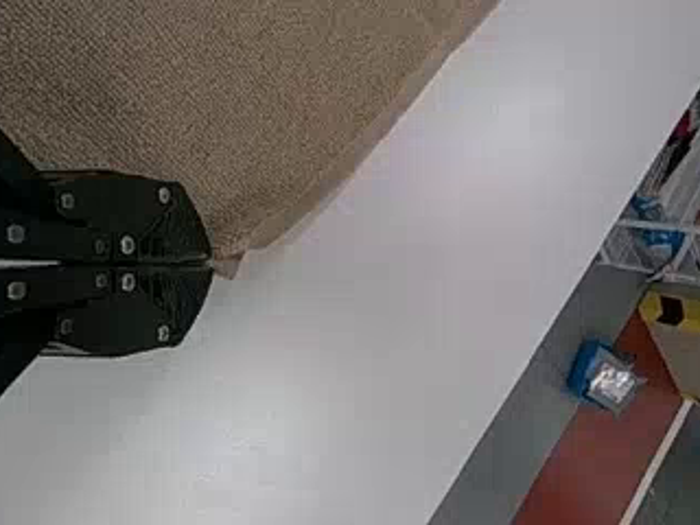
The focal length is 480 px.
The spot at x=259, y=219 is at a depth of 22.1 centimetres.
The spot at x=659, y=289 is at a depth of 195.6 centimetres.
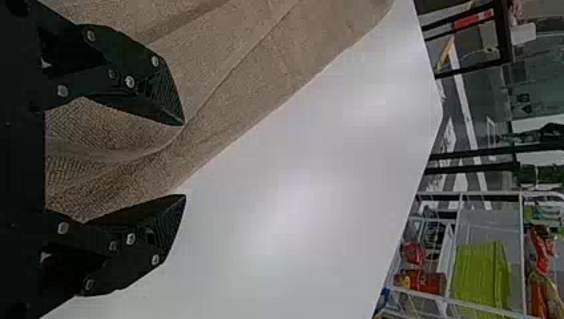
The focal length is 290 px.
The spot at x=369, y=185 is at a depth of 50.8 centimetres.
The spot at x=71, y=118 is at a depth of 18.5 centimetres.
